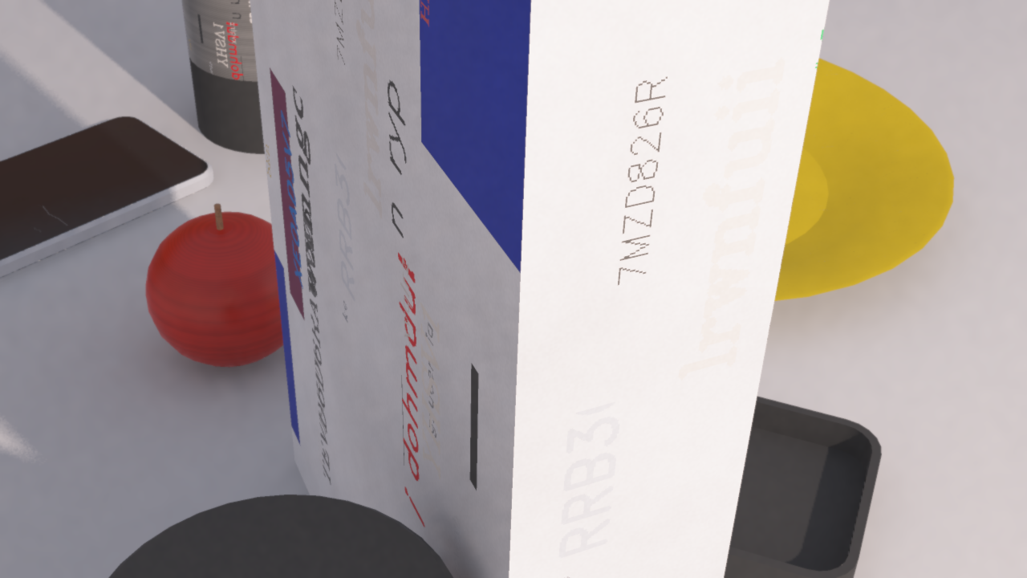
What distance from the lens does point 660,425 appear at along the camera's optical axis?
0.820 ft

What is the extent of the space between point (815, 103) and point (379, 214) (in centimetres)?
43.9

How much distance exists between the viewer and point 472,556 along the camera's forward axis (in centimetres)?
27.8

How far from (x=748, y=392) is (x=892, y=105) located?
1.455 feet

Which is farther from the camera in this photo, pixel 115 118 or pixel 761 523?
pixel 115 118

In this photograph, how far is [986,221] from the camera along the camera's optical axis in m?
0.61

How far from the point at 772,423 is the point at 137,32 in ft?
1.49

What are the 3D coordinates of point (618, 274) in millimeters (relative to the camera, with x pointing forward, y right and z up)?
(223, 18, 2)

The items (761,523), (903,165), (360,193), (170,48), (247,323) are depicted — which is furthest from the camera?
(170,48)

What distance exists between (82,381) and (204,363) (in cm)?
4.9

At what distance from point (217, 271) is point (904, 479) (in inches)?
10.27

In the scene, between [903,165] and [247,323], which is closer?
[247,323]

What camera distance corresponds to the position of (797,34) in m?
0.21

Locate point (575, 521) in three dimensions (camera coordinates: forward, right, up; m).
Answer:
(0.256, 0.012, -0.046)

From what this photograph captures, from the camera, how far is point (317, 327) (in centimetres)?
37.8

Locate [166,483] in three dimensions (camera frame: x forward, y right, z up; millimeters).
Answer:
(458, -122, -69)

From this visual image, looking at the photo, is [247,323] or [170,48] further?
[170,48]

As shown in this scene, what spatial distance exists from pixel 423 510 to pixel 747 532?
0.559ft

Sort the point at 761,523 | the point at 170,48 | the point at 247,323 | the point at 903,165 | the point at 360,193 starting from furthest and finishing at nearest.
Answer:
1. the point at 170,48
2. the point at 903,165
3. the point at 247,323
4. the point at 761,523
5. the point at 360,193

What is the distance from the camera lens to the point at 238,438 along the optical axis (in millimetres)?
478

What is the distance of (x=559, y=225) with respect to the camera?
0.21m

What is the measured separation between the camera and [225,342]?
1.579 feet

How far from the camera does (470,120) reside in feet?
0.72
